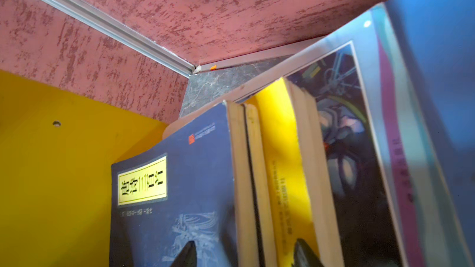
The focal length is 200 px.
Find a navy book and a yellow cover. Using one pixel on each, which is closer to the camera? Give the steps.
Navy book: at (173, 184), depth ≈ 14.0 cm
Yellow cover: at (291, 215), depth ≈ 10.0 cm
Compare the depths: 10.0 < 14.0
Closer to the camera: yellow cover
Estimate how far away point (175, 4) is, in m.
0.37
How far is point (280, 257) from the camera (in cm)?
10.0
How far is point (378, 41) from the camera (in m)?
0.12
